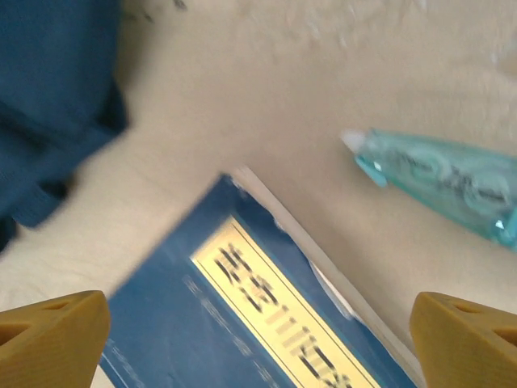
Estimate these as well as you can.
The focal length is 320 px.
1. Suppose an object were set at the exact midpoint of the yellow label seen at (283, 315) and the teal correction-tape pen seen at (440, 181). Would it show up left of the yellow label seen at (283, 315) in the image?
no
2. Is the teal correction-tape pen seen at (440, 181) closer to the left or right edge of the photo?
right
3. Once the picture is rotated 180 degrees, which would have the larger top-origin y pixel value, the yellow label seen at (283, 315) or the teal correction-tape pen seen at (440, 181)?
the teal correction-tape pen
4. Which half, top or bottom, does the bag seen at (48, 90) occupy after the frame is given a three-quarter turn clockwise?
bottom
5. Printing this photo line by line beginning at the top, would the yellow label seen at (283, 315) start printing earlier than the teal correction-tape pen seen at (440, 181)?
no
